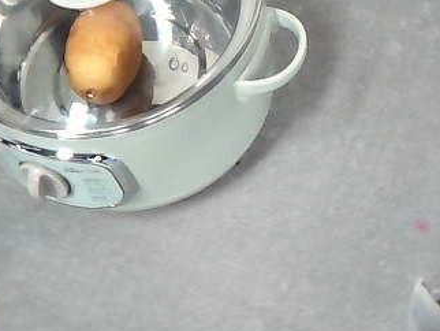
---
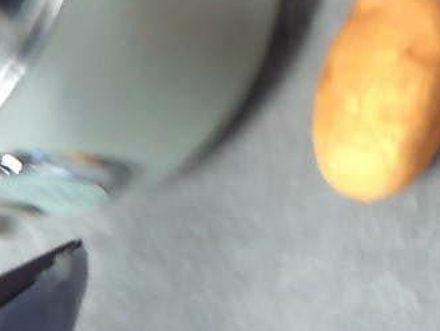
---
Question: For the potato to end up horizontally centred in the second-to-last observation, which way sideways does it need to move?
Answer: Right

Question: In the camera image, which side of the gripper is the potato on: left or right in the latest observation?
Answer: Right

